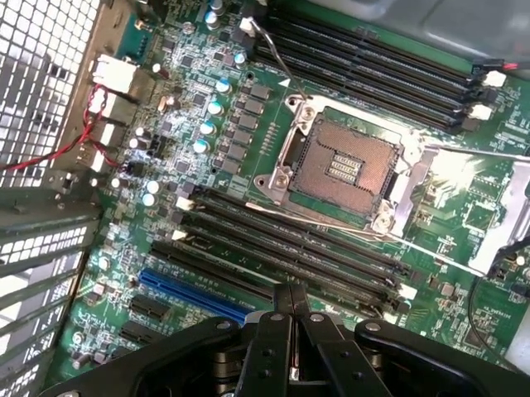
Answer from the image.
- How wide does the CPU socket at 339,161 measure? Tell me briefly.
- A grasp on the CPU socket at 339,161 requires a jaw opening of about 5.8 cm.
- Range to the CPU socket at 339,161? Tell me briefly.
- Looking through the camera, the CPU socket at 339,161 is about 21.1 cm away.
